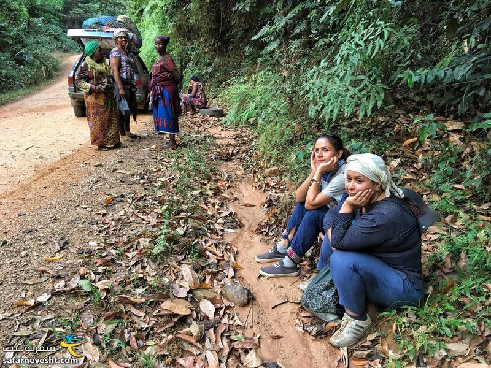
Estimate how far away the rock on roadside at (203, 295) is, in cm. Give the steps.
Endpoints: (192, 292), (217, 295)
Physical size ≈ 22.9 cm
Size in the image = √((217 − 192)² + (295 − 292)²) = 25 px
Focal length ≈ 330 px
Depth = focal length × physical size ÷ size in the image = 330 × 22.9 ÷ 25 = 302.3 cm
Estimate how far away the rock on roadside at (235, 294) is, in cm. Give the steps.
Endpoints: (223, 284), (249, 302)
Physical size ≈ 28.0 cm
Size in the image = √((249 − 223)² + (302 − 284)²) = 32 px
Depth = focal length × physical size ÷ size in the image = 330 × 28.0 ÷ 32 = 288.8 cm
